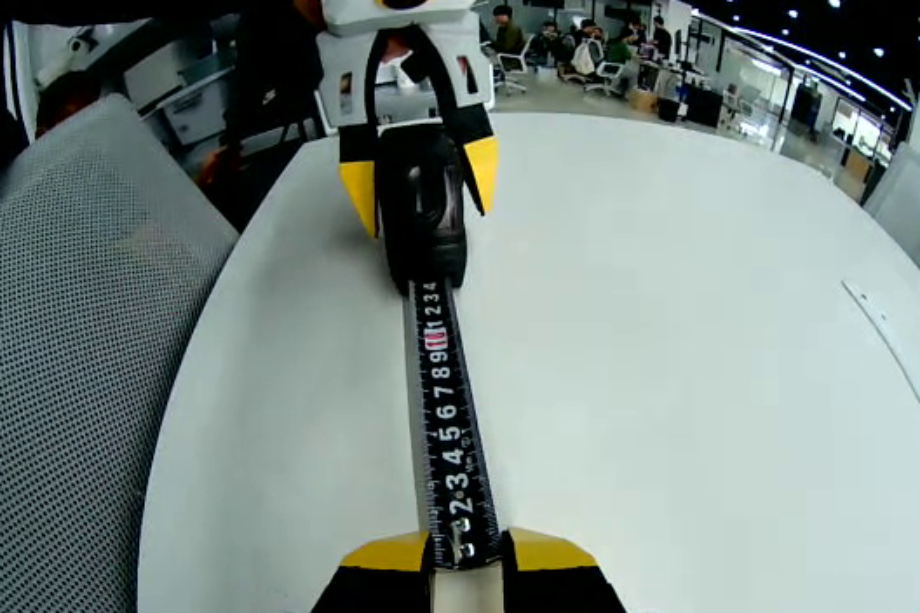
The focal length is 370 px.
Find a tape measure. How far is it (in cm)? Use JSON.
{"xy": [457, 485], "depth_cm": 12.5}
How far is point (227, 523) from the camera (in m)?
0.13
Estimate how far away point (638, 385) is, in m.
0.17
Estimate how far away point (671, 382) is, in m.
0.16
